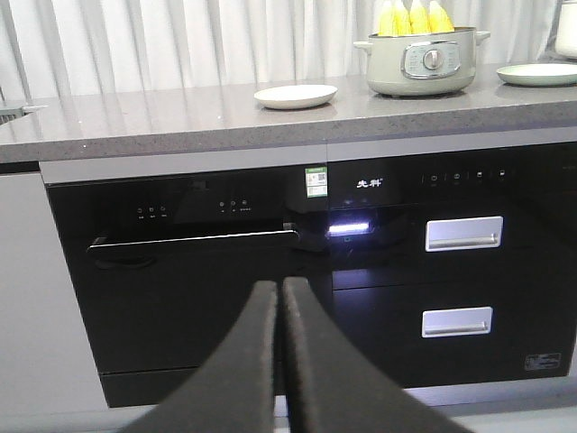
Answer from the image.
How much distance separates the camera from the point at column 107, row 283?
Looks like 1009 mm.
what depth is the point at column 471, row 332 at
Estimated at 1094 mm.
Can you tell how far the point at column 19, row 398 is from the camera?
1134 mm.
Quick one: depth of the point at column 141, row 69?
Somewhere near 1479 mm.
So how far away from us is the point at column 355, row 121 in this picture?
Approximately 868 mm.
